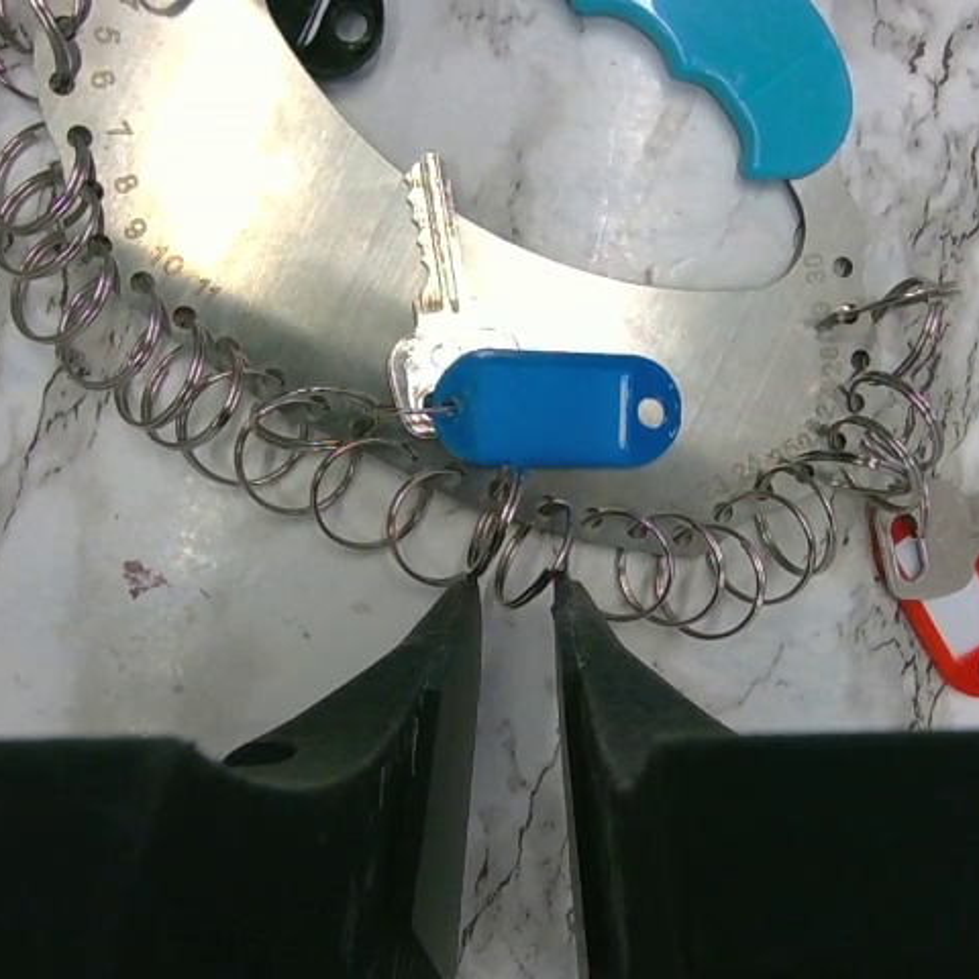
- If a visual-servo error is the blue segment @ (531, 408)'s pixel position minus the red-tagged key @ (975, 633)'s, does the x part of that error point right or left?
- left
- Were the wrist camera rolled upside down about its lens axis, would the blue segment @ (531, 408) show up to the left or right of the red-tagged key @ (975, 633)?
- right
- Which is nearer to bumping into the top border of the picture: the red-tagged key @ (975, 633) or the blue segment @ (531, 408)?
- the blue segment
